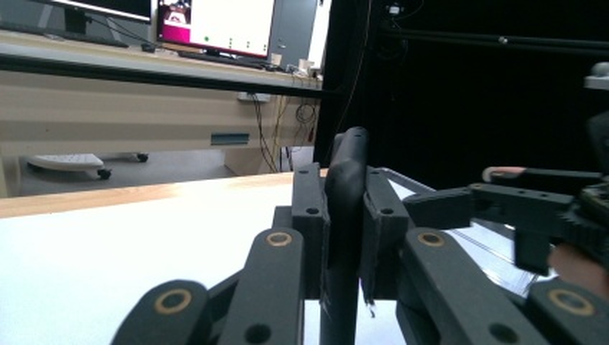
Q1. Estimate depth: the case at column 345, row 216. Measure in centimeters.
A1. 9.0 centimeters

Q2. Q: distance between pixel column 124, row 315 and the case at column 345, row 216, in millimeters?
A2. 253 millimeters

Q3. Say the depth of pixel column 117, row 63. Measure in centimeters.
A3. 119.3 centimeters

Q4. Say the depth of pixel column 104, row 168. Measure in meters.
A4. 1.757 meters

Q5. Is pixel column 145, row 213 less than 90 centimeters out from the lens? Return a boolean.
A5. true

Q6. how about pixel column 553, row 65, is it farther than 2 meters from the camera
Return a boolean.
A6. false

